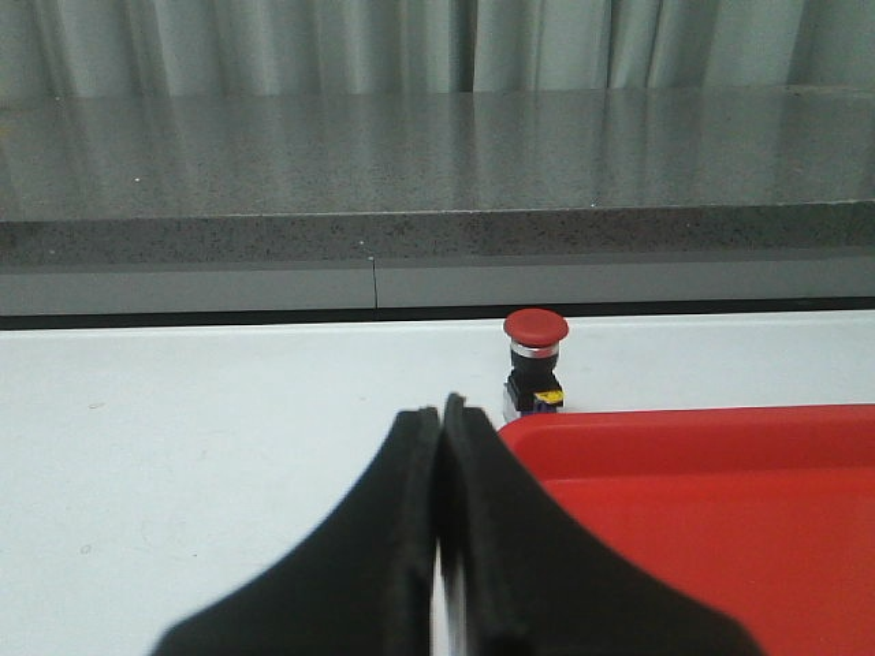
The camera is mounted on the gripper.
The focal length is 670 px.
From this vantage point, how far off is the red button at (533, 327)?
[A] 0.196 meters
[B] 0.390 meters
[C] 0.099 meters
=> B
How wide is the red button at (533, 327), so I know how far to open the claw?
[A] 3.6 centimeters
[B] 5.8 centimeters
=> A
